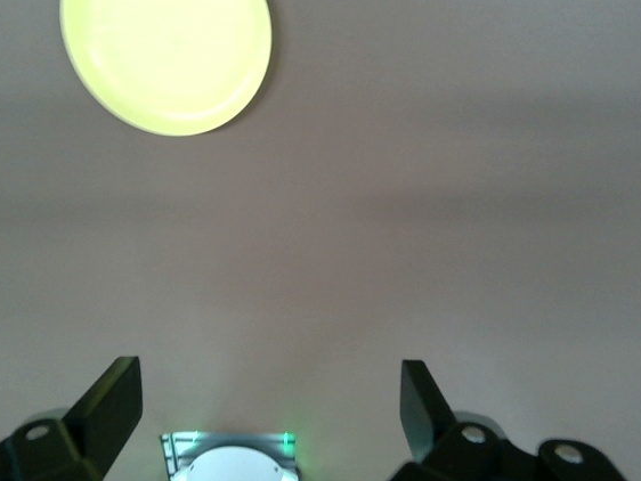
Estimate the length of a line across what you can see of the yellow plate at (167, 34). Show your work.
True size ≈ 18.9 cm
Edges: (63, 35), (272, 35)
Size in pixels = 272 - 63 = 209 px
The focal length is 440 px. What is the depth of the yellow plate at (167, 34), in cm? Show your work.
Distance = focal length * true size / size in pixels = 440 * 18.9 / 209 = 39.8 cm
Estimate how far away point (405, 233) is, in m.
0.496
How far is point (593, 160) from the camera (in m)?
0.459
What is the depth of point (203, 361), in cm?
57.7
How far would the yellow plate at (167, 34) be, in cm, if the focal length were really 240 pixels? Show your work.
Distance = focal length * true size / size in pixels = 240 * 18.9 / 209 = 21.7 cm
